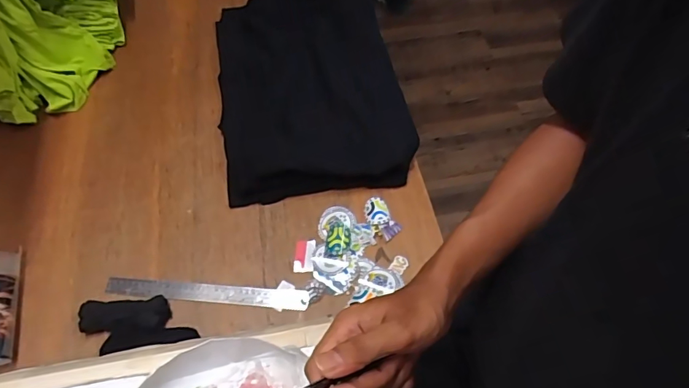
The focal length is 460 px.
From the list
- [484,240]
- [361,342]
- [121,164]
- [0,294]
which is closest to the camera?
[361,342]

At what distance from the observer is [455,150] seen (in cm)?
181.5

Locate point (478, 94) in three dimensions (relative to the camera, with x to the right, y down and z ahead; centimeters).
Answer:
(58.0, -42.9, 198.3)

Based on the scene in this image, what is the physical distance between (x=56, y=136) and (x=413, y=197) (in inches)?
27.34

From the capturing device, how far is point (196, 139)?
2.876 feet

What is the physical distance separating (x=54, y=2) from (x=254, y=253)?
2.066 ft

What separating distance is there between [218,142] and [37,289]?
0.38m

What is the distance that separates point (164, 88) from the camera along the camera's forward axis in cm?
93.8

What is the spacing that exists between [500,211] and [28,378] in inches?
21.37

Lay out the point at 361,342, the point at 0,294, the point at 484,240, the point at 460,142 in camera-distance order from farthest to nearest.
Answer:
the point at 460,142 > the point at 0,294 > the point at 484,240 > the point at 361,342

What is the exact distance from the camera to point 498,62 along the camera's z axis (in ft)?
6.83

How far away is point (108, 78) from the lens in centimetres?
94.8

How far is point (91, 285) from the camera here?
0.74 meters

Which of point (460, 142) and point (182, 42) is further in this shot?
point (460, 142)

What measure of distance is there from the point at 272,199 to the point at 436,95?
1332 millimetres

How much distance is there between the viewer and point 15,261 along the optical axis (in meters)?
0.74

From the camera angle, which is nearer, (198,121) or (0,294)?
(0,294)

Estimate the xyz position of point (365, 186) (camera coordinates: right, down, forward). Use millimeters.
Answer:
(37, -14, 825)

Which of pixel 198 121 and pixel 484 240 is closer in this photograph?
pixel 484 240

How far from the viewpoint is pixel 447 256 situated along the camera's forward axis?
1.291 feet

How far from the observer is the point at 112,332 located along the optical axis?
0.67 m

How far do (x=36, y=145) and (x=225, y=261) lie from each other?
1.530 feet

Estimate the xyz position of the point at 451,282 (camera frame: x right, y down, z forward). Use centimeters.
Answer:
(8.8, 7.3, 38.0)
